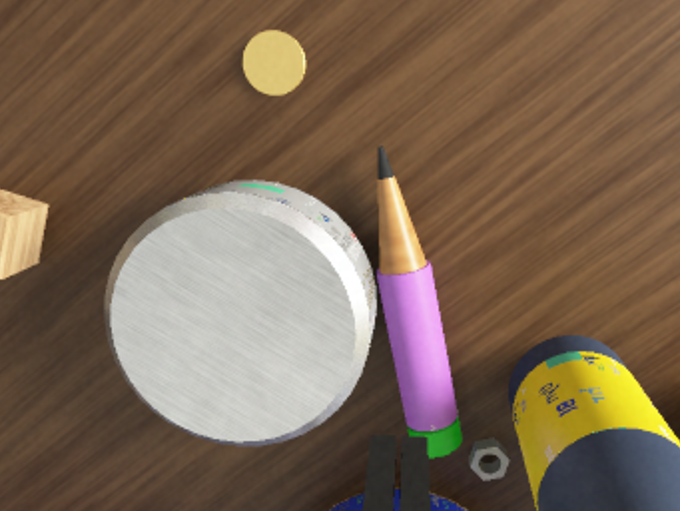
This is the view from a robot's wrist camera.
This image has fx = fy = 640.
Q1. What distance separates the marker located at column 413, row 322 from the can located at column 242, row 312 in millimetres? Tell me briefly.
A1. approx 56 mm

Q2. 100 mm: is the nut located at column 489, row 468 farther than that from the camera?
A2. yes

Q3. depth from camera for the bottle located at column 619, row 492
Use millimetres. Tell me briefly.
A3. Around 146 mm.

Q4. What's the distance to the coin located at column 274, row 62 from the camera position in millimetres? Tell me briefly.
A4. Roughly 213 mm from the viewpoint.

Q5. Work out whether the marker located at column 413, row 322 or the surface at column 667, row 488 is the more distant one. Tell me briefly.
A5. The marker located at column 413, row 322, it's more distant.

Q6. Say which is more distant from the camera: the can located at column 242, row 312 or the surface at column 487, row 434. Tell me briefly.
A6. the surface at column 487, row 434

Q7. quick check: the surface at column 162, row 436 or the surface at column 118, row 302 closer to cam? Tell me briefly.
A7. Pretty sure it's the surface at column 118, row 302.

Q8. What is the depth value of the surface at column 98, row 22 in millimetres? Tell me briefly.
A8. Somewhere near 220 mm.

